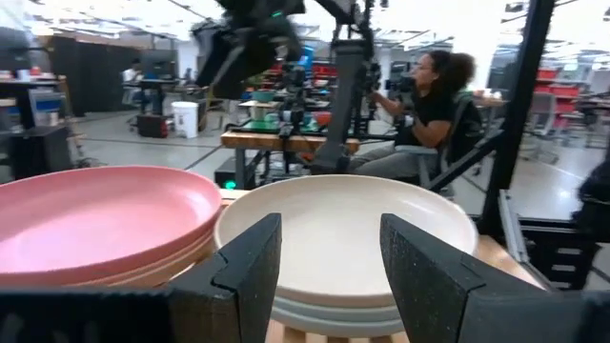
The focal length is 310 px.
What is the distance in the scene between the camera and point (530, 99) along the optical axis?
60.7 centimetres

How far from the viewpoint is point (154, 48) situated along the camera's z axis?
16.345 feet

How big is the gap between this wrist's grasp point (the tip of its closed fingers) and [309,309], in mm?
79

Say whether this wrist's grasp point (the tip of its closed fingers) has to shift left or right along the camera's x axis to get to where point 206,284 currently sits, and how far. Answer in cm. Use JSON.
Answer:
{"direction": "left", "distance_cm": 2.9}

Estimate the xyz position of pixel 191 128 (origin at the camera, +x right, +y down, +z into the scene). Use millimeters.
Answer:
(-1793, -713, 4759)

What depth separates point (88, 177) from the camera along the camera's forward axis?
0.331m

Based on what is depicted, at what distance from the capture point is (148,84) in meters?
5.033

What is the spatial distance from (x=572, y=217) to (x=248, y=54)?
0.853 m

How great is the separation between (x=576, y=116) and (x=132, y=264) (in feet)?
20.193

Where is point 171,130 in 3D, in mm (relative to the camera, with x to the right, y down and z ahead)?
(-2116, -688, 4784)

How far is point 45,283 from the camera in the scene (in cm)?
17.4

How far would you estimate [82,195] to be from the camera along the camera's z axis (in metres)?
0.324

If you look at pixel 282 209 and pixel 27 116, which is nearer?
pixel 282 209

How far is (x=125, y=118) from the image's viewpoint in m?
5.380

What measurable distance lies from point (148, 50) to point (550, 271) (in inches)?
226.64

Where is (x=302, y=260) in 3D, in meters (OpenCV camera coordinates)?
(-0.004, 0.074, 0.263)

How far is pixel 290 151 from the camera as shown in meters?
1.776

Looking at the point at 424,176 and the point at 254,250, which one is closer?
the point at 254,250

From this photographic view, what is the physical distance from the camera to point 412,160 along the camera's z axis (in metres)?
1.922

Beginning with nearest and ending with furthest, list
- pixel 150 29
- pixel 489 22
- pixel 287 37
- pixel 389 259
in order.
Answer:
pixel 389 259, pixel 287 37, pixel 489 22, pixel 150 29

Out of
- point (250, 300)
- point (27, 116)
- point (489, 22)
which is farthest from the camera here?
point (489, 22)

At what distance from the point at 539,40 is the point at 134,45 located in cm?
571.5

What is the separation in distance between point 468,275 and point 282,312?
132mm

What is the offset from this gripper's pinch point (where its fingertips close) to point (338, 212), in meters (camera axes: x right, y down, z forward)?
(0.024, 0.022, 0.219)

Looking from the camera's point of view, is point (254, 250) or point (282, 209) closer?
point (254, 250)

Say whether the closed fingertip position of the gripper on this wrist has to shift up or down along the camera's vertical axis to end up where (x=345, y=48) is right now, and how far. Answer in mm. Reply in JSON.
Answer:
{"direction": "up", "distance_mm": 290}

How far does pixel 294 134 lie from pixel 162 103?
4.139m
